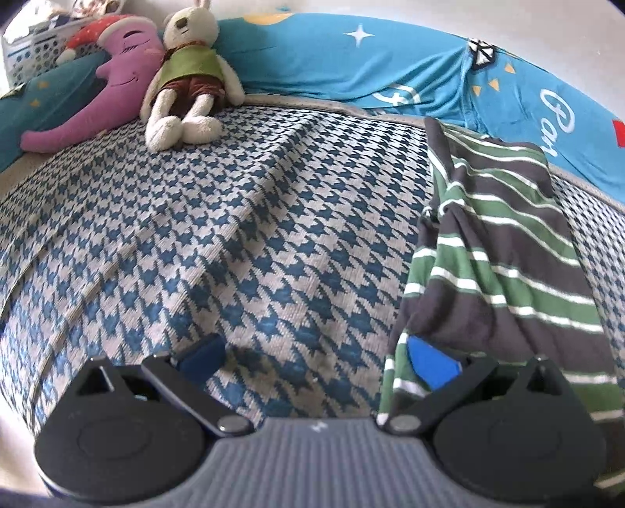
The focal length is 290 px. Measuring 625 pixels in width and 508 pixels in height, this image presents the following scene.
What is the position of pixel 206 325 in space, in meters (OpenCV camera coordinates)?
(-0.061, 0.031, 0.149)

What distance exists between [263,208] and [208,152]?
14.1 centimetres

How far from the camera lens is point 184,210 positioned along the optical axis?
0.224 meters

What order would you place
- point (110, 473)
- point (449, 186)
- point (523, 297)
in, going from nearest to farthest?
point (110, 473), point (523, 297), point (449, 186)

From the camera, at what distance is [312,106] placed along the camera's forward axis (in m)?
0.393

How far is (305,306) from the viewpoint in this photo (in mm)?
160

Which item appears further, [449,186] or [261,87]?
[261,87]

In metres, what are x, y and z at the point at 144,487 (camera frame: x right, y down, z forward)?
(-0.031, 0.038, 0.033)

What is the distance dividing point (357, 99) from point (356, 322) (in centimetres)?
37.8

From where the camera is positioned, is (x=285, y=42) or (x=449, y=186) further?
(x=285, y=42)

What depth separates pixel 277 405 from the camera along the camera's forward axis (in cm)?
12.0

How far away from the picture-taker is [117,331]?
139 millimetres

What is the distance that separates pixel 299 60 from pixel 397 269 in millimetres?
400

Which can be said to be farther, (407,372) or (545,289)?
(545,289)

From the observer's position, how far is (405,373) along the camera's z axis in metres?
0.125

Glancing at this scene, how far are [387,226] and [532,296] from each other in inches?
4.76

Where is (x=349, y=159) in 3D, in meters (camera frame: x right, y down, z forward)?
(0.032, -0.112, 0.283)

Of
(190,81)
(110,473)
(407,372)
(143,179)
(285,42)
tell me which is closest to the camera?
(110,473)

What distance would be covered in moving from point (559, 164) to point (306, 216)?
17.60 inches

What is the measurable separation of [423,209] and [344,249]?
0.295 feet

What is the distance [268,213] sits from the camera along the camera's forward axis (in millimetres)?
219

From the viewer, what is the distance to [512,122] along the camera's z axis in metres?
0.338

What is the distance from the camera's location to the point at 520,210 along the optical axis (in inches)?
8.40
